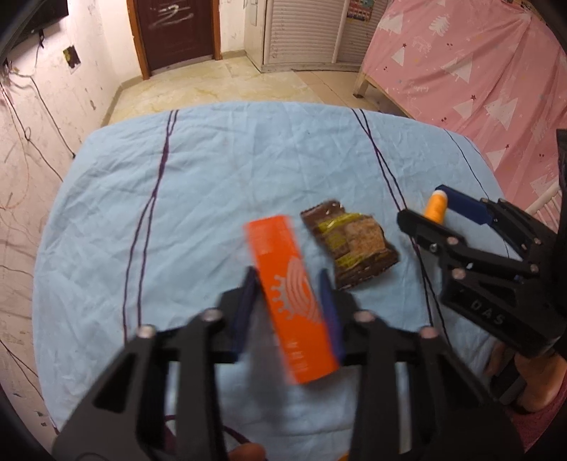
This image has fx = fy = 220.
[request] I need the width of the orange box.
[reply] The orange box is roughly 2.3cm across.
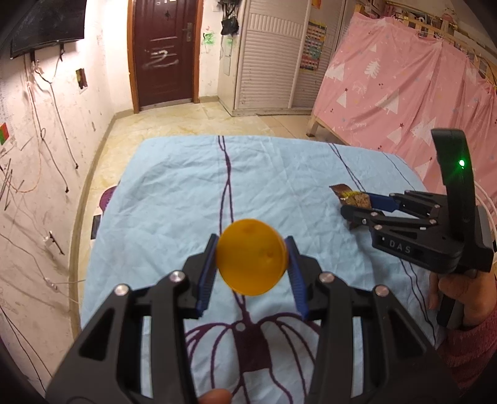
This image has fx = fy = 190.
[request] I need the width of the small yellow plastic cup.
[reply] The small yellow plastic cup is roughly 4.2cm across.
